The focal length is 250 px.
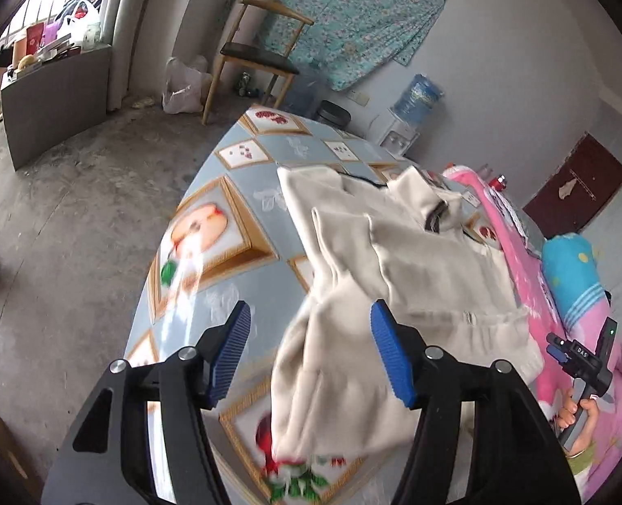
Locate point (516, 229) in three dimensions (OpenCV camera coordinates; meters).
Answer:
(0.809, -0.081, 0.736)

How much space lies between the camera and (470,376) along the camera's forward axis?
0.065 m

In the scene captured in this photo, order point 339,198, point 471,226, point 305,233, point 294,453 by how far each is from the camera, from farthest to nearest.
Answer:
point 471,226, point 339,198, point 305,233, point 294,453

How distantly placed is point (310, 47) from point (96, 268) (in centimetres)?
179.6

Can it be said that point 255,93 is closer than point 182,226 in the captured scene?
No

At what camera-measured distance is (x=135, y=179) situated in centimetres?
73.5

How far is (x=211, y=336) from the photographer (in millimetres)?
85

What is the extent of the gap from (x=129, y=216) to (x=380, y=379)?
836 mm

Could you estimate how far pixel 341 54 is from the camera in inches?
53.91

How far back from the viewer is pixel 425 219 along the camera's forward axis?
1.293ft

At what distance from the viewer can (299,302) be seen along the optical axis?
8.49 inches

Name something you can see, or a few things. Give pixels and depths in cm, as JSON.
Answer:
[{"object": "wooden chair", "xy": [257, 58], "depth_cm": 90.7}, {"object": "cream zip-up jacket", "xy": [412, 265], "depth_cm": 28.6}]

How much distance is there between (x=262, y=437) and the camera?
0.446 ft

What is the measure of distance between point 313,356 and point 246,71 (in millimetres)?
1828

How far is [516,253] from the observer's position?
55.6 centimetres

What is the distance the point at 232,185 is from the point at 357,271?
0.168 meters

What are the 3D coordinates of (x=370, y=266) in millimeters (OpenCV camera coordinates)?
(60, 15, 248)

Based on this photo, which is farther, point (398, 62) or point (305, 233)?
point (398, 62)
